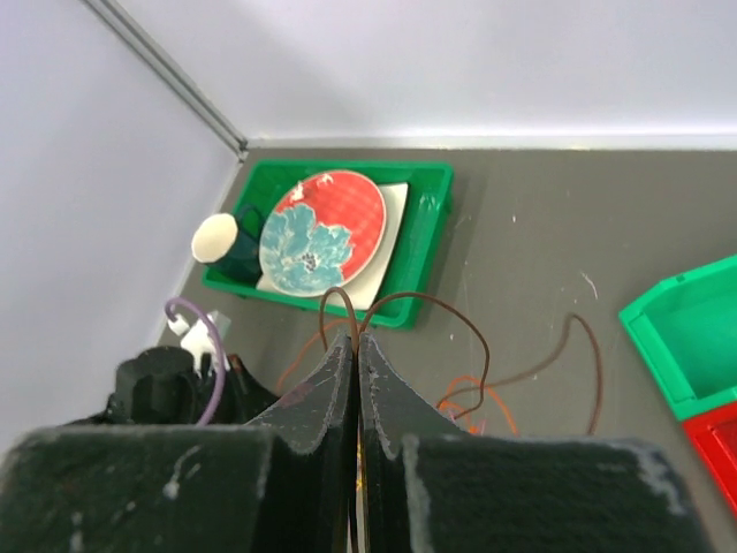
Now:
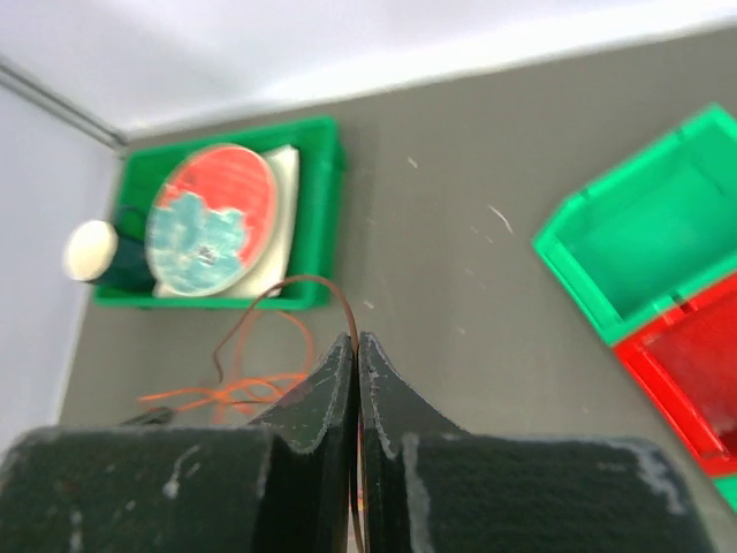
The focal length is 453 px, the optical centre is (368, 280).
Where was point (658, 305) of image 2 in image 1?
[734, 391]
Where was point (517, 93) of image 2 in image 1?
[623, 174]
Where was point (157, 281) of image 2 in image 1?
[262, 275]
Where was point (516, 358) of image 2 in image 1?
[583, 414]
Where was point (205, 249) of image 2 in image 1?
[308, 256]
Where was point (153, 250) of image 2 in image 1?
[263, 248]
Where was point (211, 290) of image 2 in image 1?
[308, 293]
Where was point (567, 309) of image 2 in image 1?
[640, 378]
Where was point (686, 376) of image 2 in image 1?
out of view
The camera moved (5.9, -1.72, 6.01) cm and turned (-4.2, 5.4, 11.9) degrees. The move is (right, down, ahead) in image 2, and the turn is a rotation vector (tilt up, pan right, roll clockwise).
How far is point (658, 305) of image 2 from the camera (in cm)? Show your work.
Same point in image 1: (734, 391)
Lens distortion: small
With the camera's turn undone = (734, 391) rotated by (4.2, -5.4, -11.9) degrees = (676, 283)
Parallax in y = 283 - 305 = -22 px
Pixels from centre = 283 - 280 = 3 px
Depth = (focal length * move down - pixels from centre * move ahead) / parallax = (453 * (-1.72) - 3 * 6.01) / (-22) = (-779.16 - 18.03) / (-22) = -797.19 / (-22) = 36.2 cm
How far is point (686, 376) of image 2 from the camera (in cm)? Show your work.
Same point in image 1: out of view, so can't triangulate
Depth by eye ~ 39.5 cm
